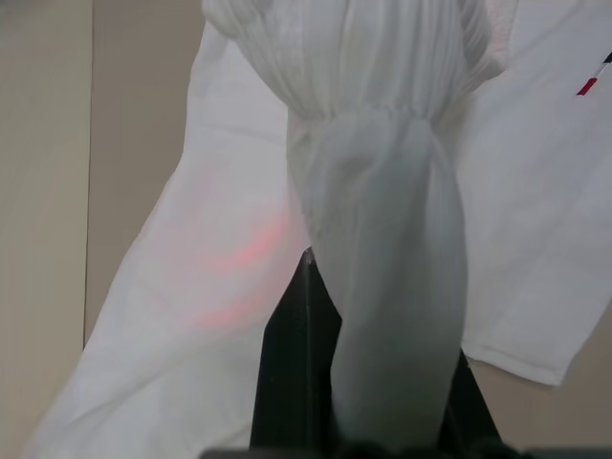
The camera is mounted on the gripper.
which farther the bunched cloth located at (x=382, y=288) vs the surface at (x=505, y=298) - the surface at (x=505, y=298)
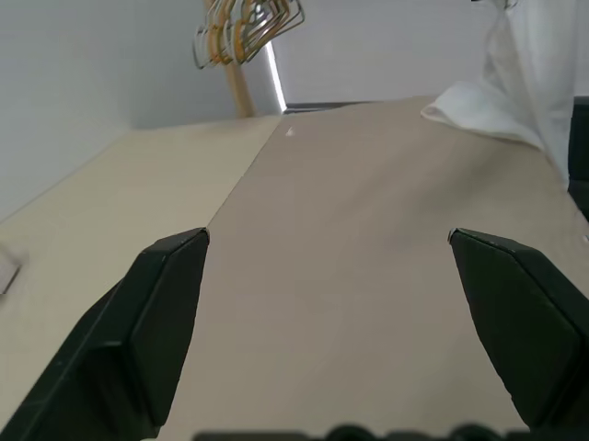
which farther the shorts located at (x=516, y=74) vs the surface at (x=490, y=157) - the shorts located at (x=516, y=74)
